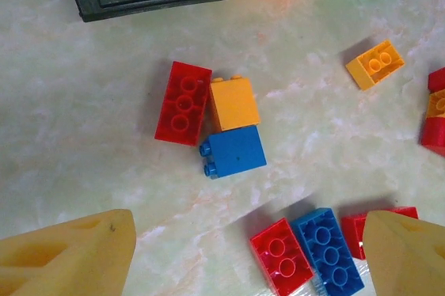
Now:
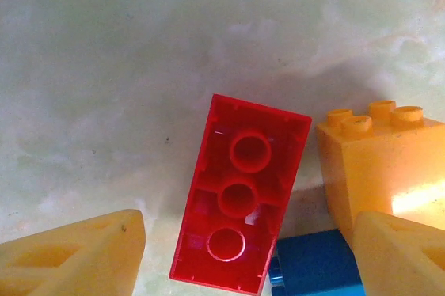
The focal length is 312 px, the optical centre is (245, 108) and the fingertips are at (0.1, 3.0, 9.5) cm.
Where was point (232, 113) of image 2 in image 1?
[181, 69]
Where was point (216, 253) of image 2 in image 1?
[176, 127]
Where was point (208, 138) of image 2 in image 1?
[171, 79]
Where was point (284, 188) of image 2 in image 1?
[202, 100]
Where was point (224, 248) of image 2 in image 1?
[179, 126]
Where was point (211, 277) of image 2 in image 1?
[174, 138]
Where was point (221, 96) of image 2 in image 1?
[176, 62]
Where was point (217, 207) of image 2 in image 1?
[175, 108]
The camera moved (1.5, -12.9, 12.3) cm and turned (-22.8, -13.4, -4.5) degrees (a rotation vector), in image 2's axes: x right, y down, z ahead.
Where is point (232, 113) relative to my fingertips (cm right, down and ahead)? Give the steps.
Match in image 1: (181, 69)
Lens distortion: small
With the camera's turn undone = (181, 69) rotated by (22.8, 13.4, 4.5) degrees = (261, -72)
Shift in y = -72 - 113 = -185 px
Pixels from centre = -72 - 108 = -180 px
Depth = (focal length * move down - pixels from centre * move ahead) / shift = (312 * (-12.9) - (-180) * 12.3) / (-185) = (-4024.8 - (-2214)) / (-185) = -1810.8 / (-185) = 9.8 cm
Right of the camera = (x - centre x) * depth / focal length = (232 - 245) * 9.8 / 312 = -0.4 cm
Down from the camera = (y - centre y) * depth / focal length = (113 - 108) * 9.8 / 312 = 0.2 cm
From the fingertips = (right, down, depth) - fingertips = (-0.4, 0.2, 9.8) - (0.1, 3.0, 9.5) = (-0.5, -2.8, 0.3) cm
Would the fingertips close on that exact spot? no
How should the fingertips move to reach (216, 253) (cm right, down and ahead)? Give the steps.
Match in image 1: (176, 127)
Lens distortion: small
With the camera's turn undone = (176, 127) rotated by (22.8, 13.4, 4.5) degrees = (253, -4)
Shift in y = -4 - 253 = -257 px
Pixels from centre = -4 - 108 = -112 px
Depth = (focal length * move down - pixels from centre * move ahead) / shift = (312 * (-12.9) - (-112) * 12.3) / (-257) = (-4024.8 - (-1377.6)) / (-257) = -2647.2 / (-257) = 10.3 cm
Right of the camera = (x - centre x) * depth / focal length = (216 - 245) * 10.3 / 312 = -1.0 cm
Down from the camera = (y - centre y) * depth / focal length = (253 - 108) * 10.3 / 312 = 4.8 cm
From the fingertips = (right, down, depth) - fingertips = (-1.0, 4.8, 10.3) - (0.1, 3.0, 9.5) = (-1.1, 1.8, 0.8) cm
Would the fingertips close on that exact spot? no
